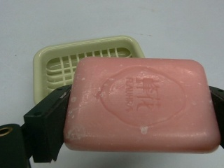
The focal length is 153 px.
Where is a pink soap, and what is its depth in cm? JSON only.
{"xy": [141, 105], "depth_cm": 7.4}
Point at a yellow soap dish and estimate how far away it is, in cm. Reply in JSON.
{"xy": [56, 63], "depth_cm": 18.2}
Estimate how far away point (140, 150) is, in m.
0.069
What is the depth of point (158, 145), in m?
0.068
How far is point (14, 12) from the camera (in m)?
0.247
